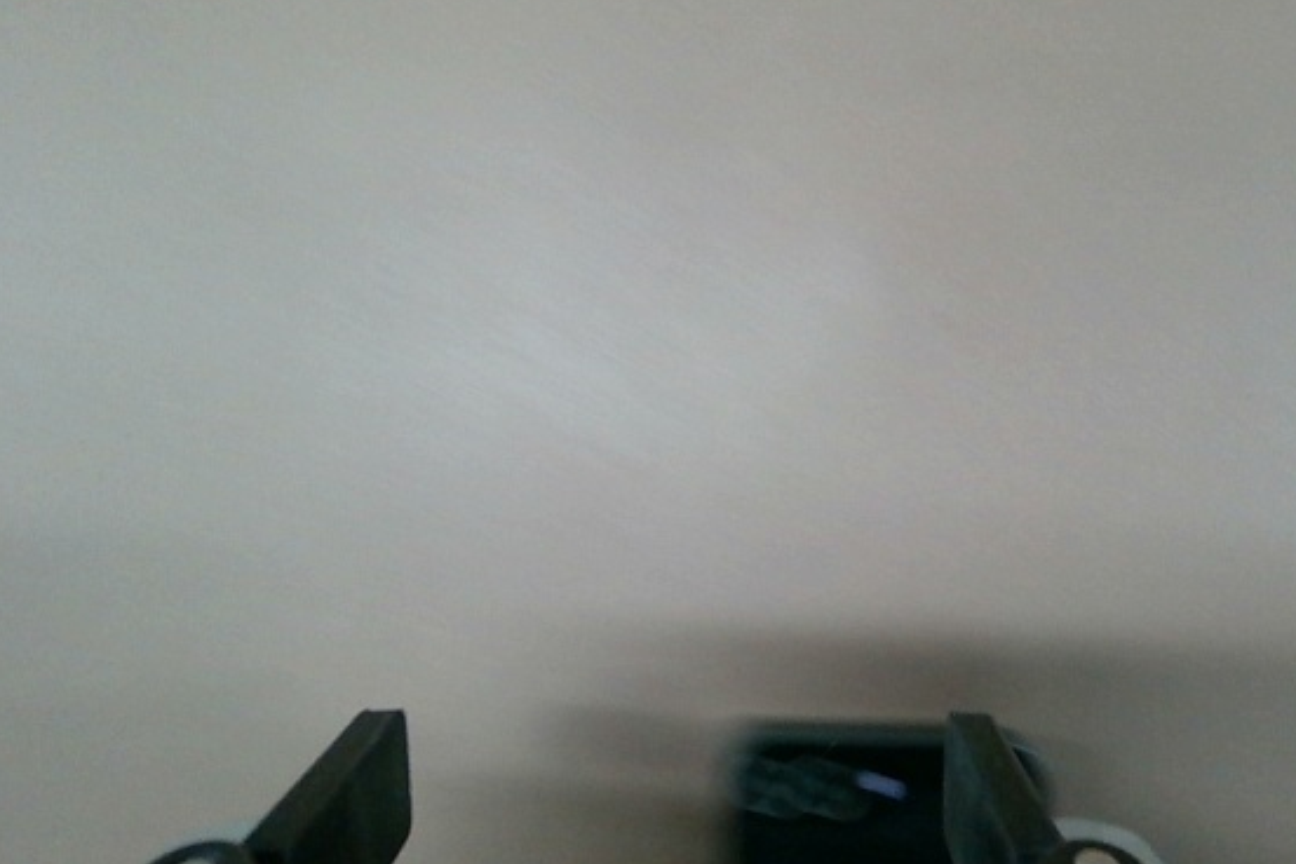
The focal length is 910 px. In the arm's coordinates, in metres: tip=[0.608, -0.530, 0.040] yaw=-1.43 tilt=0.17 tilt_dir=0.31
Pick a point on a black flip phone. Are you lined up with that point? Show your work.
Black flip phone: at (834, 848)
Spot straight below the gripper: (700, 665)
Offset right in the image ≈ 0.030 m
Offset up in the image ≈ -0.036 m
Image right, in the arm's axes = (cos(yaw), sin(yaw)) = (cos(-1.43), sin(-1.43)) = (0.140, -0.990)
Image up, in the arm's axes = (-sin(yaw), cos(yaw)) = (0.990, 0.140)
Move = offset right × image right + offset up × image up = 0.030 × (0.140, -0.990) + (-0.036) × (0.990, 0.140) = (-0.031, -0.035) m
Target = tip + move = (0.608, -0.530) + (-0.031, -0.035) = (0.577, -0.565) m
Length of the move = √((-0.031)² + (-0.035)²) = 0.047 m
Lined up (within 0.02 m)? 0.047 ≥ 0.02, so no
